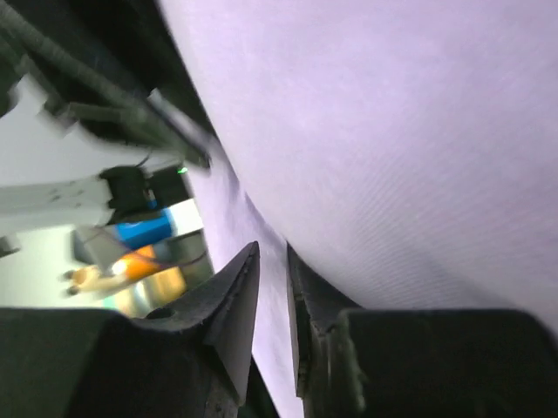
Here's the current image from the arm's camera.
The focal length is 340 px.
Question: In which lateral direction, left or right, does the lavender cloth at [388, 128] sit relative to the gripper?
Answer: right

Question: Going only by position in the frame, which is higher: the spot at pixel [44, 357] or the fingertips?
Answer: the fingertips

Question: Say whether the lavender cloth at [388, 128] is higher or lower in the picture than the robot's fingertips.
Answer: higher

